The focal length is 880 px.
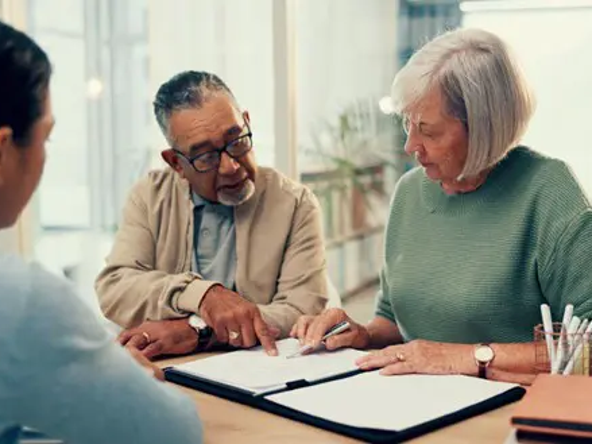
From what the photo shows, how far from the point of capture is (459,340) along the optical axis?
183cm

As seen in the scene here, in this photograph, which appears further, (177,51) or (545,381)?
(177,51)

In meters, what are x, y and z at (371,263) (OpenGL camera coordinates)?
(0.34, -0.19, -3.92)

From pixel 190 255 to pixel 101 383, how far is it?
3.86 feet

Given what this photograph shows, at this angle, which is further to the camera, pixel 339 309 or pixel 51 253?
pixel 51 253

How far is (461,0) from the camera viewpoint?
361 centimetres

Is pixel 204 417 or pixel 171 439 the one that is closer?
pixel 171 439

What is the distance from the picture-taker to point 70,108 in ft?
13.9

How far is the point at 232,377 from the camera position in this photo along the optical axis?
1.47 meters

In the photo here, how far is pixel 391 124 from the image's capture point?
150 inches

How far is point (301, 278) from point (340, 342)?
442 mm

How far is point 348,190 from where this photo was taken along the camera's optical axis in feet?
12.9

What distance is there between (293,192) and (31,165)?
3.88 feet

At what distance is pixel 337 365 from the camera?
1526mm

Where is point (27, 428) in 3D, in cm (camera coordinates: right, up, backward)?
(-31, -24, -103)

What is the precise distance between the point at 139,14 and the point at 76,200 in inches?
37.9

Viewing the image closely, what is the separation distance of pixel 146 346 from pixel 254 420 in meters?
0.49

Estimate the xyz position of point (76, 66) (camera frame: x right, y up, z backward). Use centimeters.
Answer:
(-105, 74, -423)

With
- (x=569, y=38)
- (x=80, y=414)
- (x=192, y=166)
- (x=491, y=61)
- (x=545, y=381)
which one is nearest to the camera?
(x=80, y=414)

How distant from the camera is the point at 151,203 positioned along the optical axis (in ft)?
7.11

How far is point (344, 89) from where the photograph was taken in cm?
392

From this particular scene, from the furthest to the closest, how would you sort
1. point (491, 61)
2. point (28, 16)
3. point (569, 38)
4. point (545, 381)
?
point (28, 16) → point (569, 38) → point (491, 61) → point (545, 381)

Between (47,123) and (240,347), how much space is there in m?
0.80
